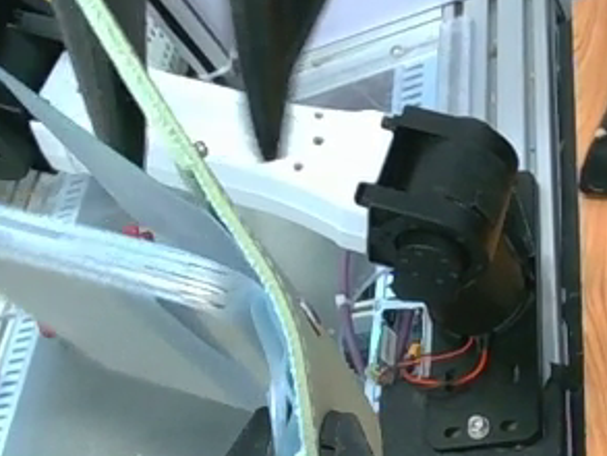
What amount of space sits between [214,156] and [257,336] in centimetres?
36.0

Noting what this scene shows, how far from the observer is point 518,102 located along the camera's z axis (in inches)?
25.97

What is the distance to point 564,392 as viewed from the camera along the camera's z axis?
50.6cm

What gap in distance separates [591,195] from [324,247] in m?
0.198

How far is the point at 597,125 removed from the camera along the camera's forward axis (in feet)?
2.005

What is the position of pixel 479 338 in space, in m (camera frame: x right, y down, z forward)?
(0.109, 0.069, 0.540)

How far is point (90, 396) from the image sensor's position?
712 millimetres

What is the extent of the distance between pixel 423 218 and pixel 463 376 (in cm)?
13.8

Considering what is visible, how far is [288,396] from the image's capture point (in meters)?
0.119

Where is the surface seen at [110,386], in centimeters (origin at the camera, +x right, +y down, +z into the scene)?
(-15.2, 12.6, 70.5)

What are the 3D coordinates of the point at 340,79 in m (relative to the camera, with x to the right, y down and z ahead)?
(0.034, -0.126, 0.784)

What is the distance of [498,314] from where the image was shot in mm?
521

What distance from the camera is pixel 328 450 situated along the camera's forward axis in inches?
4.62

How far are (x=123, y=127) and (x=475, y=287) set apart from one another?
332mm

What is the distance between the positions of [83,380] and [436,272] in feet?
1.231

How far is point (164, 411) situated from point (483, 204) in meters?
0.319

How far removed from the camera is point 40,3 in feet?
1.709

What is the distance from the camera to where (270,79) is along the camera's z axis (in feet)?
0.611
